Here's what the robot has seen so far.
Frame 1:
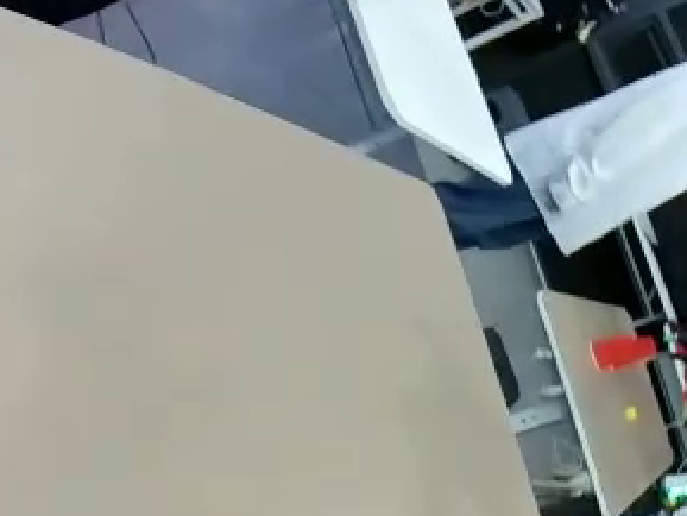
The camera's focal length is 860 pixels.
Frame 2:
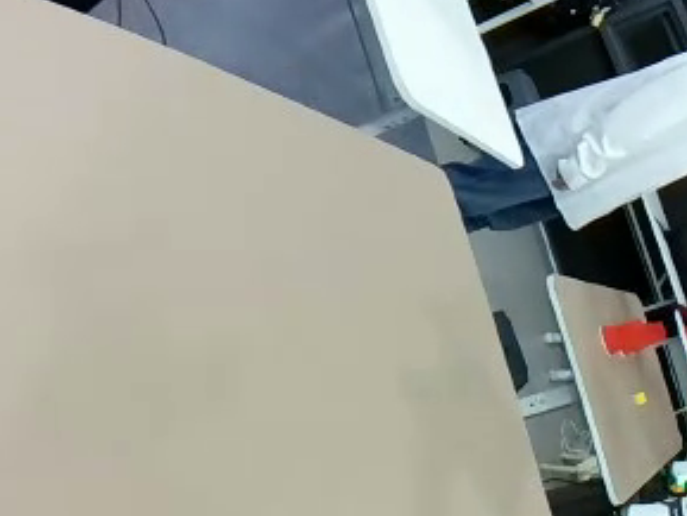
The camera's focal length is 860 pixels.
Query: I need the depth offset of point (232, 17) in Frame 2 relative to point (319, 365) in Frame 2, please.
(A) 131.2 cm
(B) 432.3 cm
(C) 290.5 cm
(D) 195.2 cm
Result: D
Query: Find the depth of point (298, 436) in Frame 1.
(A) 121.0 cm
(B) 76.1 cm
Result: B
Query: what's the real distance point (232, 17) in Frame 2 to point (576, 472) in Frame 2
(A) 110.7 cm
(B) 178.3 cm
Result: B
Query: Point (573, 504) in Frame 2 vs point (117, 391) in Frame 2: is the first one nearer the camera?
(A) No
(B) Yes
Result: A
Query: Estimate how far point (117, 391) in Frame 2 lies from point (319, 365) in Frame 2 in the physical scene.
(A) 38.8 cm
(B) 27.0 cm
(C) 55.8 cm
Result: B
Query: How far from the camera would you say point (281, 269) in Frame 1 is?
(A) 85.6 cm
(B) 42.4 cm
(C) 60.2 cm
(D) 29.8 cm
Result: A
